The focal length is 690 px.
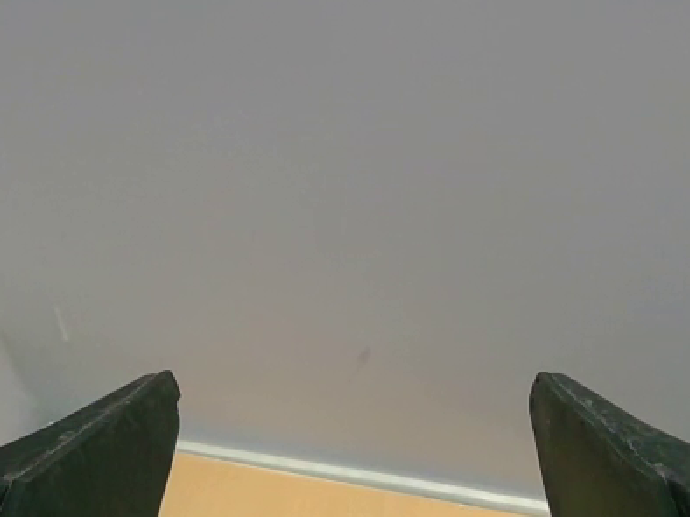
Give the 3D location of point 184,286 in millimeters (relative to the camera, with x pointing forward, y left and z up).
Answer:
(350, 80, -15)

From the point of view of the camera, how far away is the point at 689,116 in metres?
0.232

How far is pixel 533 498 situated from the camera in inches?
17.62

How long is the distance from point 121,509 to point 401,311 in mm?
227

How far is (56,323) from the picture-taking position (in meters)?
0.392

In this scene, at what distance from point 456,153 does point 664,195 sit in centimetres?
8.1

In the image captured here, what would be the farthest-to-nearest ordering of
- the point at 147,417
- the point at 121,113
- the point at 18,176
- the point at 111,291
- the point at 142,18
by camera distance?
the point at 111,291
the point at 18,176
the point at 121,113
the point at 142,18
the point at 147,417

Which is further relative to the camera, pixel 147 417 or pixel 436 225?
pixel 436 225

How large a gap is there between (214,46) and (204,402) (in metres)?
0.250

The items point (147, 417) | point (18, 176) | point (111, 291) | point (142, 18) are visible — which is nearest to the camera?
point (147, 417)

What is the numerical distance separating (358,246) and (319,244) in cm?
1.8

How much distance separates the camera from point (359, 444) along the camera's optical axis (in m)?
0.436

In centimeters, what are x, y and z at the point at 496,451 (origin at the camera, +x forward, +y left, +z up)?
(41.4, -9.4, -12.0)

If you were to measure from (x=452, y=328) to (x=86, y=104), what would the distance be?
0.191 m

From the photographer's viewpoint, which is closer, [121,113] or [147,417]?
[147,417]

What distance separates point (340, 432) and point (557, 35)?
0.933ft

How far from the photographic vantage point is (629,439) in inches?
3.84

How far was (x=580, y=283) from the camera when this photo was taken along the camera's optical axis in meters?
0.297

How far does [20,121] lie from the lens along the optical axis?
0.289 metres

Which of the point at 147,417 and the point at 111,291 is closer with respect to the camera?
the point at 147,417

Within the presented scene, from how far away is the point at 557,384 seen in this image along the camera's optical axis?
0.130 metres

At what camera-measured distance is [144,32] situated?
0.818 feet

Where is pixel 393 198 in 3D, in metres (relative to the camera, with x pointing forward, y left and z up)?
(0.284, -0.020, 0.024)
